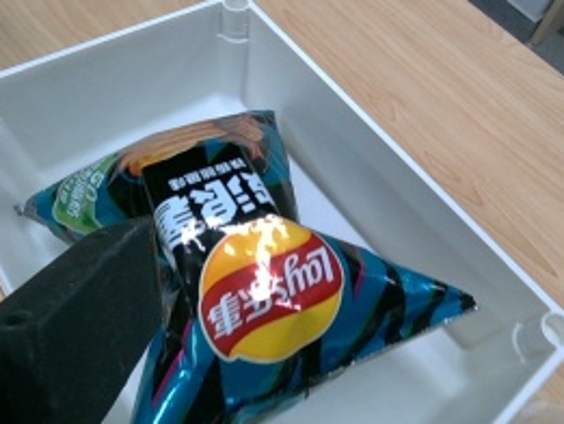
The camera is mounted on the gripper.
Tell me whether the tray at pixel [379, 195] is closer to the camera than the chip bag at pixel [249, 293].
No
Could you estimate how far the spot at [297, 420] is from the camera? Roughly is fine.
262 mm
I'm wondering how far the chip bag at pixel [249, 293] is from the tray at pixel [379, 195]. Roughly is fine.
137 mm
What distance separates the spot at [392, 340] from the camera? Roughly is fine.
210 mm
Camera-to-spot at [59, 48] range? Roughly is fine.
389 mm
what's the real distance the spot at [260, 362] to the spot at [392, 340]
Roughly is fine.
64 mm
Can you tell how far the spot at [48, 156] is from the camera? Roughly is fine.
316 mm
Ranking the spot at [260, 362] and the spot at [163, 91] by distance from the camera, which comes out farther?
The spot at [163, 91]
